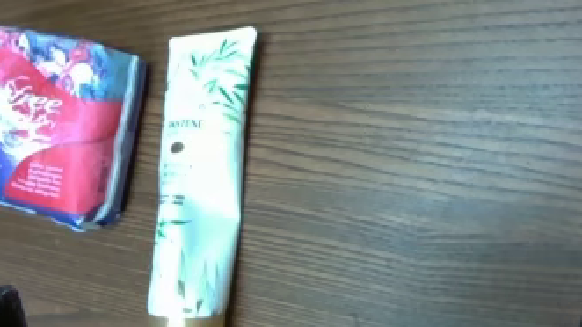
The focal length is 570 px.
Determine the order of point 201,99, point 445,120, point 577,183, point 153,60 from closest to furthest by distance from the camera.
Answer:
1. point 577,183
2. point 445,120
3. point 201,99
4. point 153,60

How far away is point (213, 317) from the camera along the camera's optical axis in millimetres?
362

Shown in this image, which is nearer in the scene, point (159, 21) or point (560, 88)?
point (560, 88)

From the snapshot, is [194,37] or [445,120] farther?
[194,37]

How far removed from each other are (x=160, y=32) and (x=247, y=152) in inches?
4.55

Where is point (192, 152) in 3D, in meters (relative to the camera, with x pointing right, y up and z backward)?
(-0.063, 0.008, -0.371)

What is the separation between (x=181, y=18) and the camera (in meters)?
0.415

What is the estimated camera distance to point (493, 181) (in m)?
0.337

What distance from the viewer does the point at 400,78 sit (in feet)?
1.174

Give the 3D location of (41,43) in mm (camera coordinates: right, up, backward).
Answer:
(-170, 82, -383)

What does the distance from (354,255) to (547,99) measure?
0.149m

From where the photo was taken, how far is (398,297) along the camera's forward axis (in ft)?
1.160

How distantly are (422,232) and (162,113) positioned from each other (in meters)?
0.202

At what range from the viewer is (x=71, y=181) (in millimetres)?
374

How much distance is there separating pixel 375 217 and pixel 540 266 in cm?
9.8

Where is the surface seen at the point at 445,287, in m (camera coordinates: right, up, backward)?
(0.092, -0.073, -0.344)

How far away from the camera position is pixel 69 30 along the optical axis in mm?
450

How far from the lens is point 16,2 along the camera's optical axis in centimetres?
47.1

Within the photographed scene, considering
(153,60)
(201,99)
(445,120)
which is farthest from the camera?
(153,60)

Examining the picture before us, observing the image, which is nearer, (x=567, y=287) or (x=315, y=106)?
(x=567, y=287)

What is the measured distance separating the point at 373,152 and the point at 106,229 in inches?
8.17

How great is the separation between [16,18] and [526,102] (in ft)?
1.322

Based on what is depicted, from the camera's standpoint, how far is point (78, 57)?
37.5 centimetres
